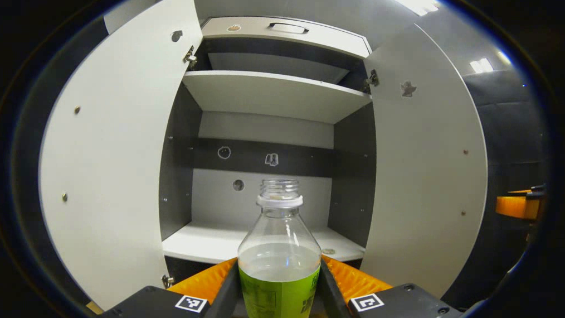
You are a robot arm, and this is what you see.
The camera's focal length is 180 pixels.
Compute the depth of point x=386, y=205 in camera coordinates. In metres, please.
0.317m.

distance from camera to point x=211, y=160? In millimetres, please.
572mm.

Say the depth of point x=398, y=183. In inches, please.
11.6in.

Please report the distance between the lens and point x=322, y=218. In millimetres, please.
613mm.

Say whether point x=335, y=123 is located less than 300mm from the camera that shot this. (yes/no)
No.

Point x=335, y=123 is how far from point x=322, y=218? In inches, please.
16.3in.

